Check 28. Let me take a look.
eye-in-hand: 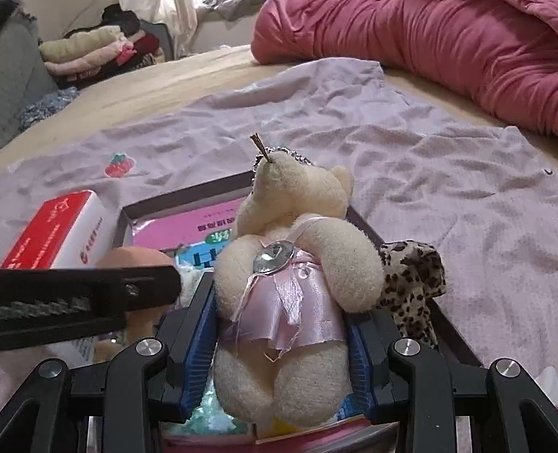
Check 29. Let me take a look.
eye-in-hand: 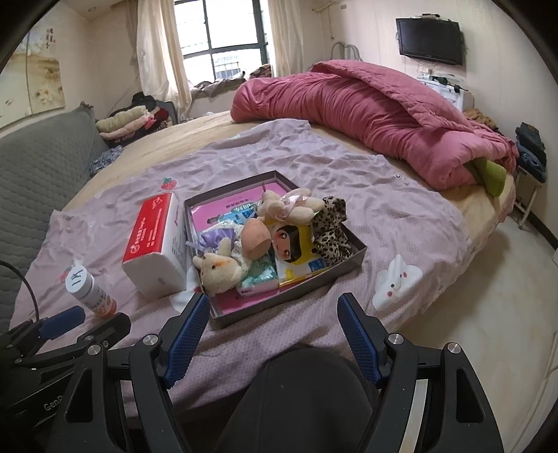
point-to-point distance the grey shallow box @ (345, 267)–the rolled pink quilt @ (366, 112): 0.57 m
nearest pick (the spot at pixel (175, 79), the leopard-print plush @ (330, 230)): the leopard-print plush @ (330, 230)
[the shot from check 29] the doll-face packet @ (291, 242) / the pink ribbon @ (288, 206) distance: 0.05 m
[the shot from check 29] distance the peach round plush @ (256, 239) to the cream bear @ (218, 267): 0.06 m
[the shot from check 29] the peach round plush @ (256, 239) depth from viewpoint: 0.26 m
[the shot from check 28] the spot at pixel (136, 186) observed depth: 0.45 m
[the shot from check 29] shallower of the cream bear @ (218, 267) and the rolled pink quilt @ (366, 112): the cream bear
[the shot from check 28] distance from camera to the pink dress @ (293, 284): 0.09 m
